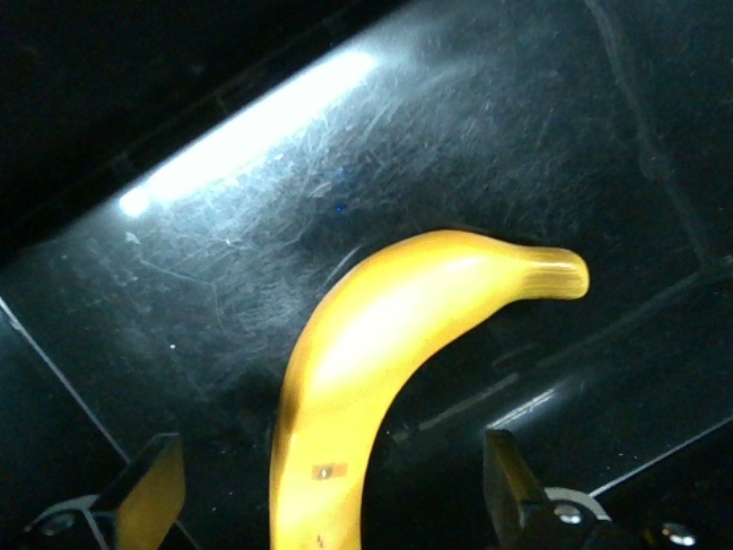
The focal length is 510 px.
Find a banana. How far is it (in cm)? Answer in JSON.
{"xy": [378, 350], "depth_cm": 16.1}
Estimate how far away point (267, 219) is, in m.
0.19
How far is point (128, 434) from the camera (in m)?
0.20
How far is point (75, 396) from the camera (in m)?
0.20
